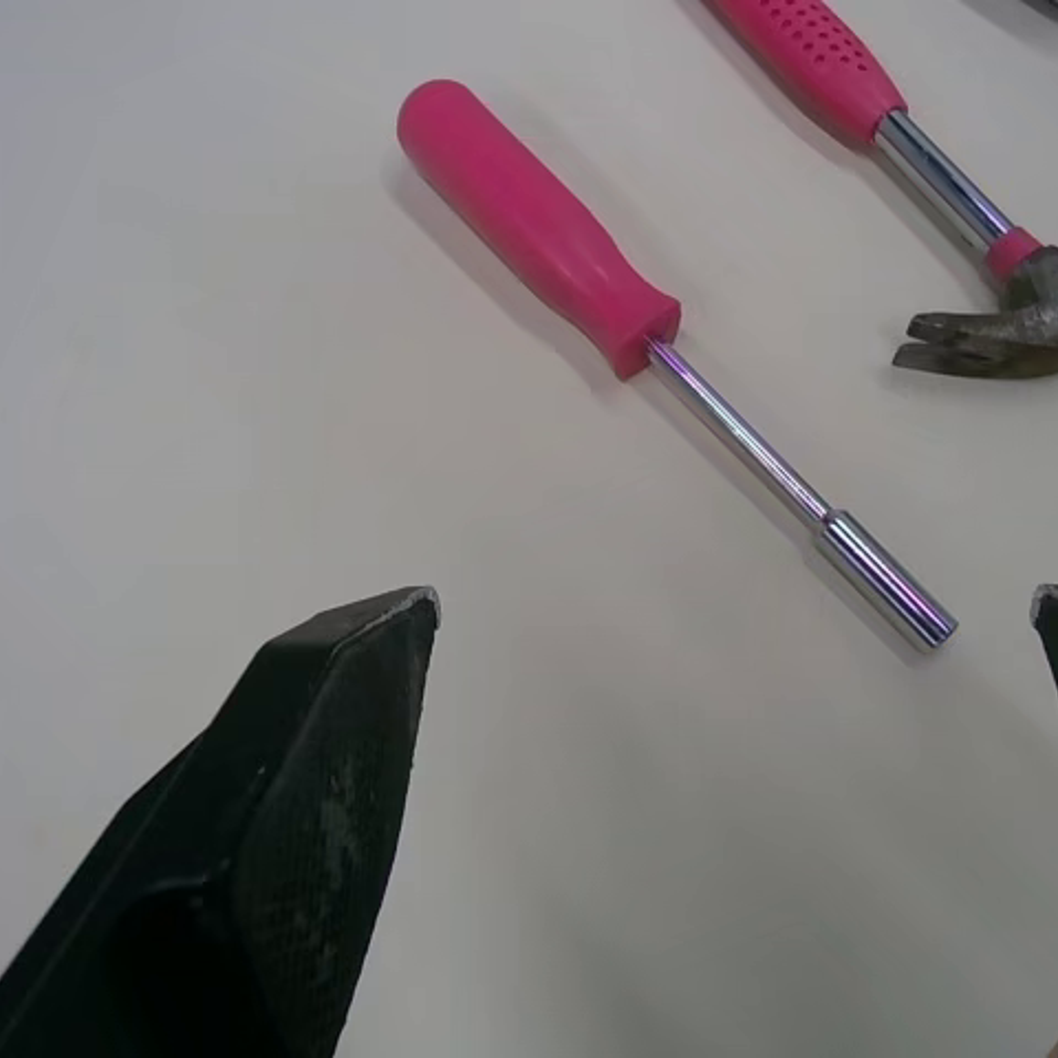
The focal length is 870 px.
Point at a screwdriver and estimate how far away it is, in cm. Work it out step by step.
Location: (457, 144)
Edge pixels: (410, 95), (941, 644)
Size in pixels = √((941 − 410)² + (644 − 95)²) = 764 px
Real size ≈ 17.2 cm
Depth = focal length × real size ÷ size in pixels = 870 × 17.2 ÷ 764 = 19.6 cm
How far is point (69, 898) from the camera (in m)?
0.057
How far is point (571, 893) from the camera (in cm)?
14.6
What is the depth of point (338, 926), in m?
0.070
